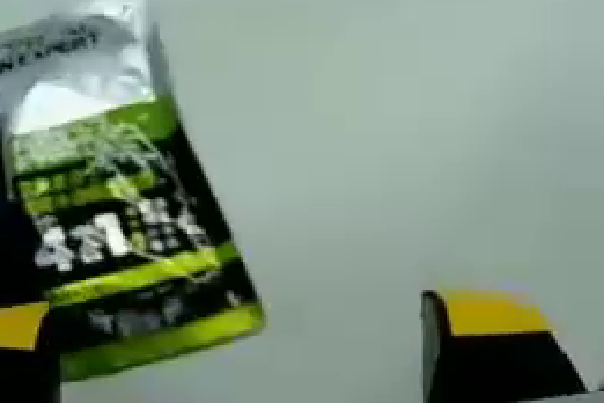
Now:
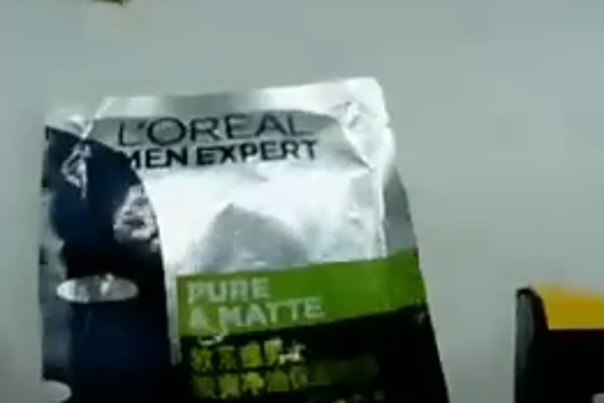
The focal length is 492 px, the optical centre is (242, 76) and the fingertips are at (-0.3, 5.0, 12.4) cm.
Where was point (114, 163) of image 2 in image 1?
out of view
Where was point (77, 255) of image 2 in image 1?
out of view
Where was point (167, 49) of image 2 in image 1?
[8, 6]
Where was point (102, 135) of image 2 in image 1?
out of view
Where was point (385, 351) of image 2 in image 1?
[159, 164]
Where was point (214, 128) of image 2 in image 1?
[30, 42]
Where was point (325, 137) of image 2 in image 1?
[104, 29]
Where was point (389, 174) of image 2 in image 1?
[151, 41]
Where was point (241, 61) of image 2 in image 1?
out of view
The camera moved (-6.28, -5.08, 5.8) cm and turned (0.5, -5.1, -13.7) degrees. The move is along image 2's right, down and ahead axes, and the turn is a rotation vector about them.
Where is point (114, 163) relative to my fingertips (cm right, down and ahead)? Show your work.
In image 1: out of view, so can't triangulate
Depth ≈ 15.1 cm
Right of the camera ≈ -4.1 cm
Down from the camera ≈ 2.7 cm
From the fingertips = (right, down, depth) - fingertips = (-4.1, 2.7, 15.1) - (-0.3, 5.0, 12.4) = (-3.8, -2.3, 2.7) cm
Would the fingertips close on that exact spot? no
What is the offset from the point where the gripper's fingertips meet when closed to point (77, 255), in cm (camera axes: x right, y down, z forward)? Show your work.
In image 1: out of view, so can't triangulate
Depth ≈ 13.3 cm
Right of the camera ≈ -4.9 cm
Down from the camera ≈ 5.3 cm
From the fingertips = (right, down, depth) - fingertips = (-4.9, 5.3, 13.3) - (-0.3, 5.0, 12.4) = (-4.6, 0.3, 0.9) cm
Would the fingertips close on that exact spot? maybe
